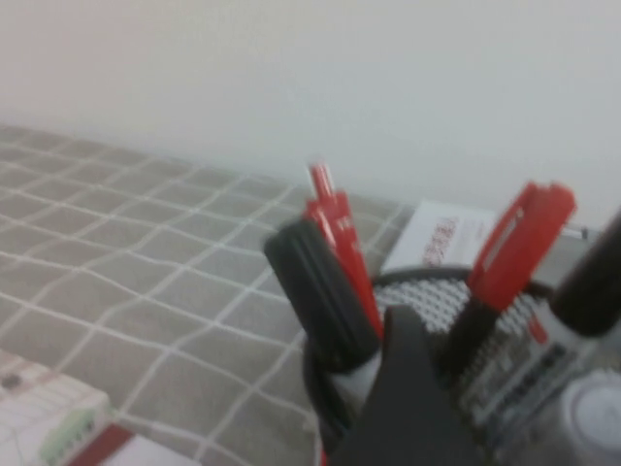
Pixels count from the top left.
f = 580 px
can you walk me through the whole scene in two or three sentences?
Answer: a dark holder packed with pens and markers, some with red ends and some with black ones, sits on a grey surface marked with pale lines. a plain pale wall runs along the back. some white and dark red items are partly in view at the lower left.
What's the distance between the black-capped marker at x=320, y=292 and the red pen at x=335, y=234? Answer in inches.
Answer: 1.1
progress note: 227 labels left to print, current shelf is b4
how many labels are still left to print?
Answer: there are 227 labels left to print.
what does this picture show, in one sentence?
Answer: it's a close-up of a bunch of red and black pens and markers in a dark holder on a grey surface with a pale wall behind.
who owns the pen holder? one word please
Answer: unknown
Pixel x=533, y=103 is it farther from camera than the black-capped marker at x=320, y=292? Reply YES or NO.
Answer: YES.
